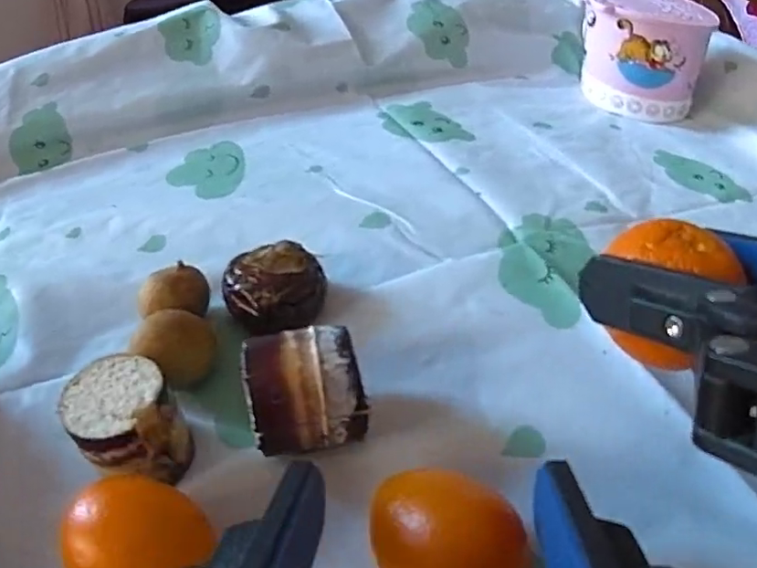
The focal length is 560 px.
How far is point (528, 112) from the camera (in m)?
0.339
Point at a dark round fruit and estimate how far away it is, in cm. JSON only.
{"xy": [272, 286], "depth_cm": 18.0}
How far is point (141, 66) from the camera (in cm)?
30.0
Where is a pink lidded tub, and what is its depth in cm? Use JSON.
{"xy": [645, 53], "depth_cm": 31.5}
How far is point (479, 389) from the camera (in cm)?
17.4
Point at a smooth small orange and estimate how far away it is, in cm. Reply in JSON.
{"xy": [448, 546], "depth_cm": 10.9}
